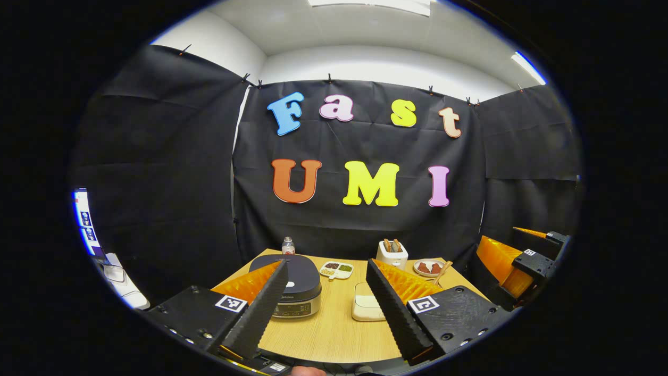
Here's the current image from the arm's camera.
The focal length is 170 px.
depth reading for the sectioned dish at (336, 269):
72.9 cm
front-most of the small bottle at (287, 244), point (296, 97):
The small bottle at (287, 244)
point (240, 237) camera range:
102.8 cm
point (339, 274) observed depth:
68.3 cm
